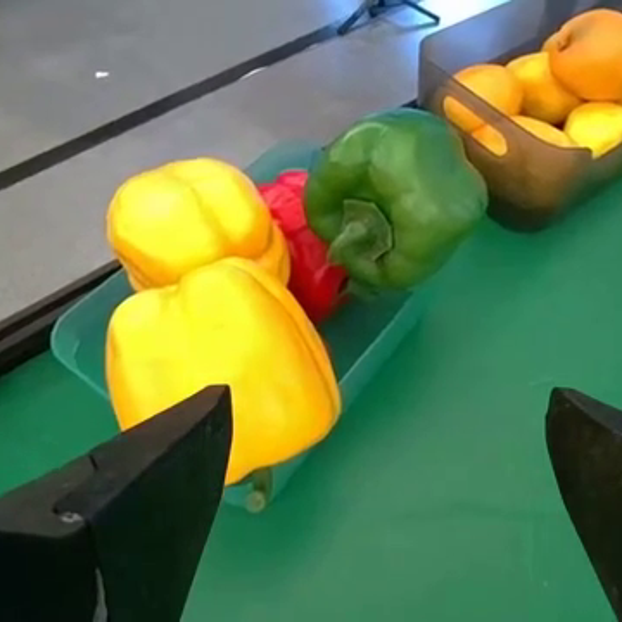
Question: Estimate how far from the lens the green pepper is.
Answer: about 23.1 cm

Question: If I want the fingers aimed exactly at the green pepper, how do I shift them without going forward?
Answer: 1.2 cm right / 2.4 cm up

